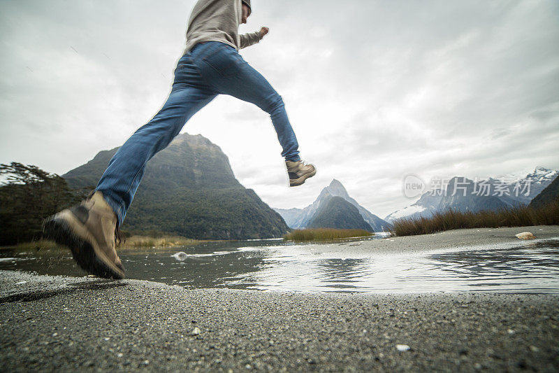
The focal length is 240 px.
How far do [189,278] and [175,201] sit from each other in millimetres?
79780

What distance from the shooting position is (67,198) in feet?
63.4

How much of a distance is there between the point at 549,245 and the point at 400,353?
11.4ft

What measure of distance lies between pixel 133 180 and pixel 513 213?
30.9ft

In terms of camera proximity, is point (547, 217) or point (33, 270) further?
point (547, 217)

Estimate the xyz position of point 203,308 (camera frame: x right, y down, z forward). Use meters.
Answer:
(-0.35, 0.57, 1.13)

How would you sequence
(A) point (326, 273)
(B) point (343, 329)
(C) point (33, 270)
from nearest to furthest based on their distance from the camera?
1. (B) point (343, 329)
2. (A) point (326, 273)
3. (C) point (33, 270)

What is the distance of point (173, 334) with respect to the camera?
81cm

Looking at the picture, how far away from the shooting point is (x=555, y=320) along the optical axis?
24.9 inches

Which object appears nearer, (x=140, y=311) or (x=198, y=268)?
(x=140, y=311)

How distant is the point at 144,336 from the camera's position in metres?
0.80

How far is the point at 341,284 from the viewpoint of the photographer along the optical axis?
169 cm

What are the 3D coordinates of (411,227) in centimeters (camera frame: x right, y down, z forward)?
(464, 142, 844)

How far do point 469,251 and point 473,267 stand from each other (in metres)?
1.32

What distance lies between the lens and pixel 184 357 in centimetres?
65

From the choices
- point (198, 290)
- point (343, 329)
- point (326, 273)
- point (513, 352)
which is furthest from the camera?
point (326, 273)

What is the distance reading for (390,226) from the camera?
972 centimetres

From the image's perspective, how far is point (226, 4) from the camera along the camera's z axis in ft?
6.64

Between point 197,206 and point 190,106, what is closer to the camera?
point 190,106

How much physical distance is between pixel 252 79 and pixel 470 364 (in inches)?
78.6

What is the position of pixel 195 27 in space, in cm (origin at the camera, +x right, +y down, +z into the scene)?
(-69, -132, 200)

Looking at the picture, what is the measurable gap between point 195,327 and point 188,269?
9.04ft

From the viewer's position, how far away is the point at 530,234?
3607 millimetres
